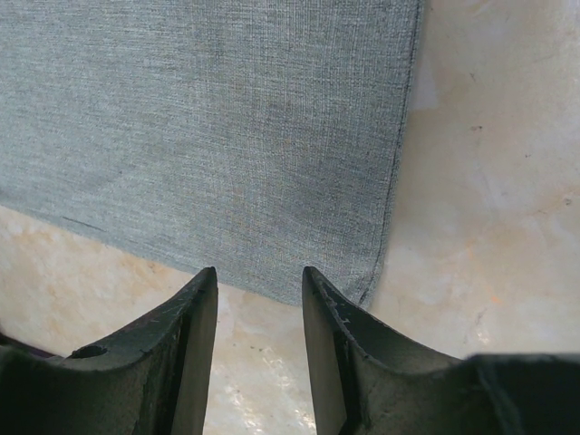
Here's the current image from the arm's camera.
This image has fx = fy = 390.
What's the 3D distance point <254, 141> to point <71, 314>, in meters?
0.247 meters
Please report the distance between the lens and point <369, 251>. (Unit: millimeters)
167 millimeters
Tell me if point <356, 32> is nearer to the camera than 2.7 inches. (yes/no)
No
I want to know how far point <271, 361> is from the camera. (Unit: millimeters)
228 millimeters
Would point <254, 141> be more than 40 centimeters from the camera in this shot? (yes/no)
No
